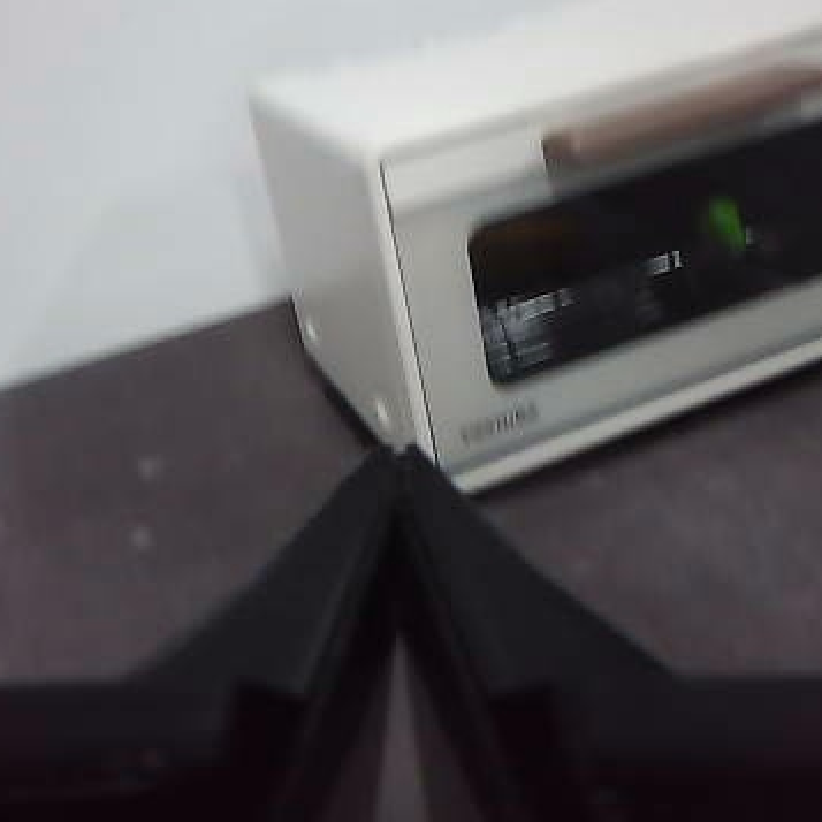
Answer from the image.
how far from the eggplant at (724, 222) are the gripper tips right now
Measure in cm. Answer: 43.2 cm
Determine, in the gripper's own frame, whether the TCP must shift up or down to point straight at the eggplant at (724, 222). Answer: down
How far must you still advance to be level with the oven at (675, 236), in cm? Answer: 38.0 cm
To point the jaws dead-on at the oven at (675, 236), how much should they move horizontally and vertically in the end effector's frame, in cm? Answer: right by 13.6 cm, then down by 9.2 cm
